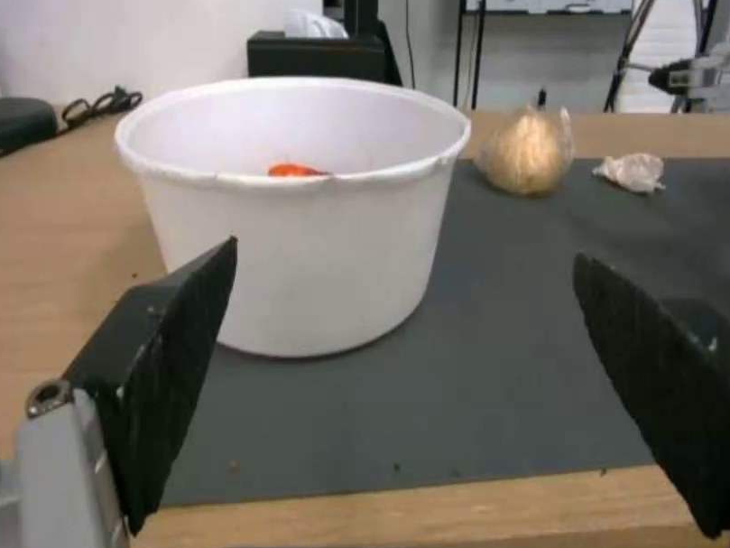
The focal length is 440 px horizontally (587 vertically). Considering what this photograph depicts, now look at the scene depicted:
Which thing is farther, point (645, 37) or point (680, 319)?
point (645, 37)

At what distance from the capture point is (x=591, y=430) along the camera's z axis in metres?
0.231

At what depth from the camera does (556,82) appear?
300.1 cm

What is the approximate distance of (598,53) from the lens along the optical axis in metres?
2.955

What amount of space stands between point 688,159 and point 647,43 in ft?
6.921

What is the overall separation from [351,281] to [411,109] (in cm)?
16.9

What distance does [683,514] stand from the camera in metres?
0.200

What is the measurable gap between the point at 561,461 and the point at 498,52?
302.8cm

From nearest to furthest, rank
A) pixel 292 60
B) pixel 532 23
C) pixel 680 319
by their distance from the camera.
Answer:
1. pixel 680 319
2. pixel 292 60
3. pixel 532 23

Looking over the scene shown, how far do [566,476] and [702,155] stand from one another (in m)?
0.586

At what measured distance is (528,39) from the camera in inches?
113.42

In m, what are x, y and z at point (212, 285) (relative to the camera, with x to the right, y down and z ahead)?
(-0.039, 0.002, 0.112)

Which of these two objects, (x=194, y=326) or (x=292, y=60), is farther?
(x=292, y=60)

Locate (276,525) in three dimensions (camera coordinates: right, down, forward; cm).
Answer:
(-3.9, 8.3, 19.4)

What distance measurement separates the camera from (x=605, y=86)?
3041 millimetres

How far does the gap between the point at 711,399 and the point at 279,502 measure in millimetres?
172

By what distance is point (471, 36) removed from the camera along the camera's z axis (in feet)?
9.273

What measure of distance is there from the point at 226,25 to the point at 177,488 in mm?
659

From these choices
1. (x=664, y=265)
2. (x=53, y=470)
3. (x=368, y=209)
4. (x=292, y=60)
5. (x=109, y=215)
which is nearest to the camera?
(x=53, y=470)

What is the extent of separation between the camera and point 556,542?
194 mm

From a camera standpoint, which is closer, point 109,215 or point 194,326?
point 194,326

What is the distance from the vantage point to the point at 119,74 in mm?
729

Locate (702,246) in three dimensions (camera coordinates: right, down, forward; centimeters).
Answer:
(30.6, -1.8, 39.0)
